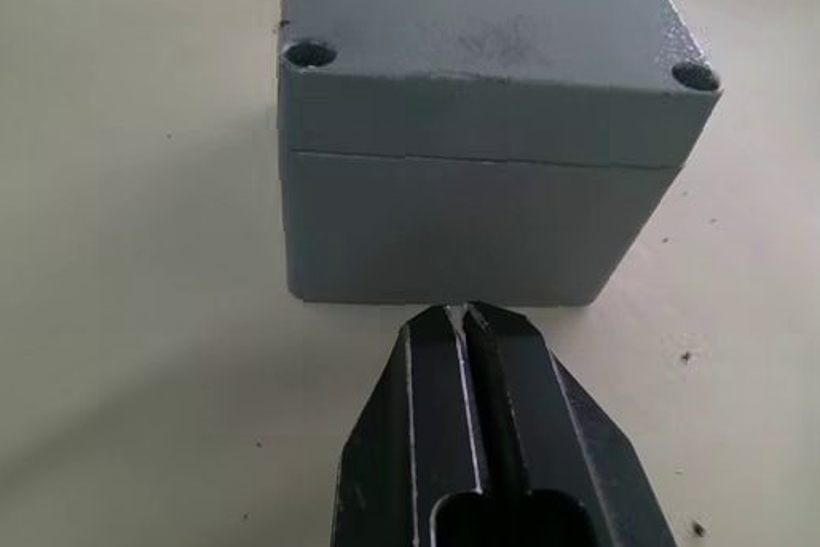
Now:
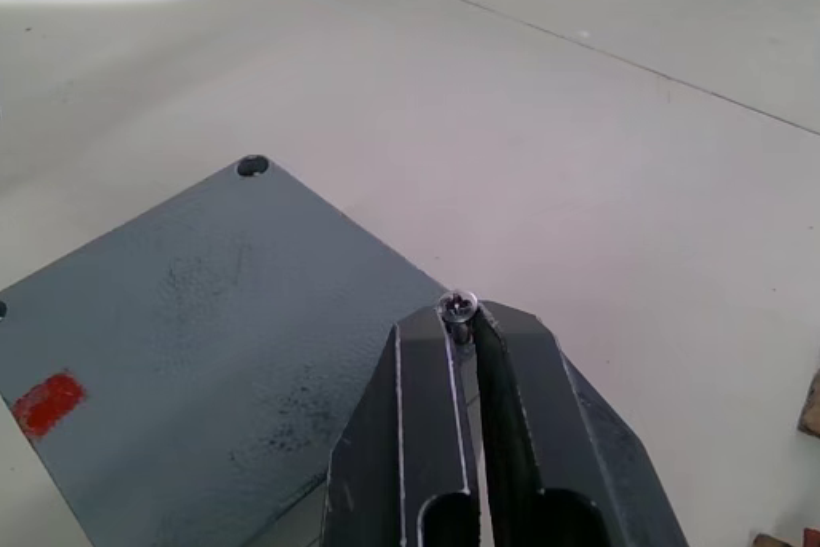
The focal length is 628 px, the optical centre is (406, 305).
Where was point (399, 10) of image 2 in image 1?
out of view
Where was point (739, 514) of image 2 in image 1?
out of view
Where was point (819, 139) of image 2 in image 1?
out of view
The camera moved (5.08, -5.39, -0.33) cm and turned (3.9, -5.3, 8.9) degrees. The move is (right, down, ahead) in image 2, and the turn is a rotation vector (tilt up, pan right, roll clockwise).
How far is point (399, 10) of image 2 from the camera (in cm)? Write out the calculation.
Same point in image 1: out of view, so can't triangulate
Estimated depth ≈ 30.6 cm
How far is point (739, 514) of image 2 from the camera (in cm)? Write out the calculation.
Same point in image 1: out of view, so can't triangulate
Estimated depth ≈ 13.5 cm
